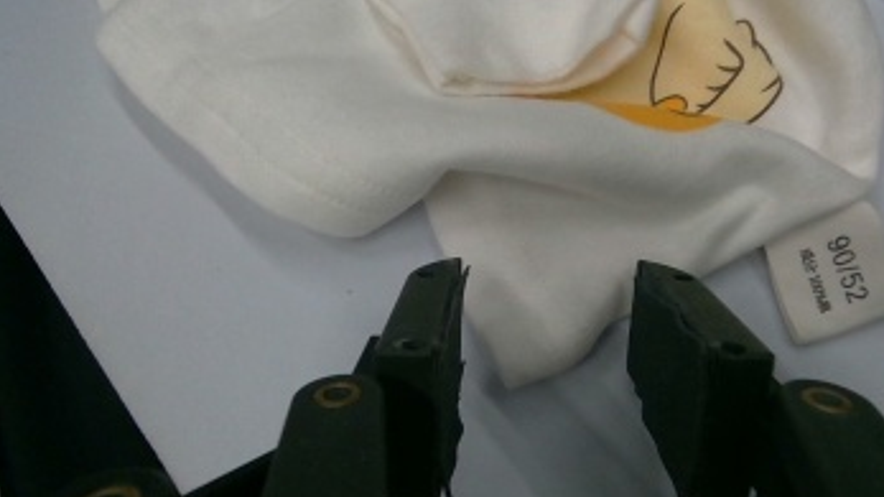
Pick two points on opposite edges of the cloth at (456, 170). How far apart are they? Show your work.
Actual size ≈ 14.8 cm
Endpoints: (222, 170), (875, 170)
Apparent size = 875 − 222 = 653 px
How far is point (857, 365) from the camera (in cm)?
10.7
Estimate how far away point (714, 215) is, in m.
0.120
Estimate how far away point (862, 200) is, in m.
0.117
